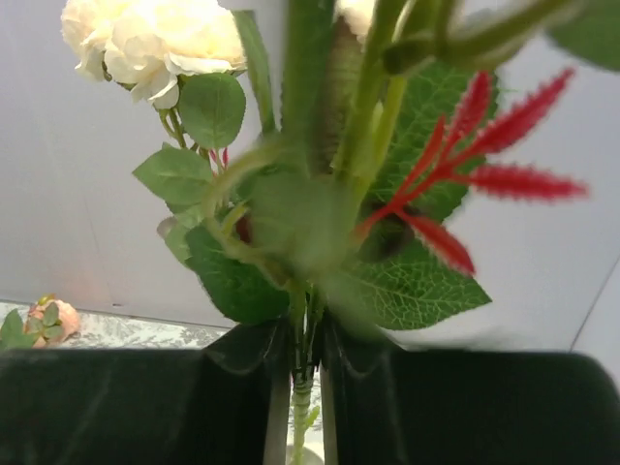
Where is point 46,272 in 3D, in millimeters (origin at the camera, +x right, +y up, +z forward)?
(-483, -66, 690)

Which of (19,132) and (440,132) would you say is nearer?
(440,132)

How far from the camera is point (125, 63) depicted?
19.6 cm

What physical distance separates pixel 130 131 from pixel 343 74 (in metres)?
0.53

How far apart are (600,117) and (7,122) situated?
783 mm

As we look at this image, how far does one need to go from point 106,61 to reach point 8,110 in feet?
1.55

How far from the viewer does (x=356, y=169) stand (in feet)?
0.30

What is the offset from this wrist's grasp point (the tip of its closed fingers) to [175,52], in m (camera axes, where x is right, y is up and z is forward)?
(-0.065, 0.110, 0.037)

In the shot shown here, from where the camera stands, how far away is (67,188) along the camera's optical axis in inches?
23.29

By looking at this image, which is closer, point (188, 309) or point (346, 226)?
point (346, 226)

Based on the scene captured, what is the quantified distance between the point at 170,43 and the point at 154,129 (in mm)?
370

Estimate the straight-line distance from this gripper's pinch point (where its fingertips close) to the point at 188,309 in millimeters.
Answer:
585

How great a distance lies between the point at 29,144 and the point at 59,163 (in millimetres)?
48

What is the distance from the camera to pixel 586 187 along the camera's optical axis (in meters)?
0.47

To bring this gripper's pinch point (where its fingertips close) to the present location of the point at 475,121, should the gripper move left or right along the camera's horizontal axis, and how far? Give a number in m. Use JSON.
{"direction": "right", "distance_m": 0.044}

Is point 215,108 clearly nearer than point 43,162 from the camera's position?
Yes

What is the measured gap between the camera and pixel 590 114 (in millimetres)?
432

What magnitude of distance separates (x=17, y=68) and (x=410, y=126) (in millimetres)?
615

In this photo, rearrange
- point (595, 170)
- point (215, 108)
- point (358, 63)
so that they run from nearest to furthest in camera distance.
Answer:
point (358, 63), point (215, 108), point (595, 170)

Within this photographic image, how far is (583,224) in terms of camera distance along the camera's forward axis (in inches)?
19.64

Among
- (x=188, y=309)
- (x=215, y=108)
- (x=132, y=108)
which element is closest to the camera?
(x=215, y=108)

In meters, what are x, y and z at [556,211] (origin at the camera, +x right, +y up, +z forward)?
(0.324, 0.033, 0.496)

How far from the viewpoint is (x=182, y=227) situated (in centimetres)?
22.9

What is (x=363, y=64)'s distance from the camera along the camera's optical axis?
80 millimetres

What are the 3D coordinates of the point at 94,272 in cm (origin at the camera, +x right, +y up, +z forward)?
(-38.4, -6.4, 67.3)

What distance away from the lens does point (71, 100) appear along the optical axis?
1.693ft

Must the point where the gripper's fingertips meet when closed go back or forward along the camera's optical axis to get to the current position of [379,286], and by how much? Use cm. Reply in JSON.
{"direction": "back", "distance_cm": 3.9}
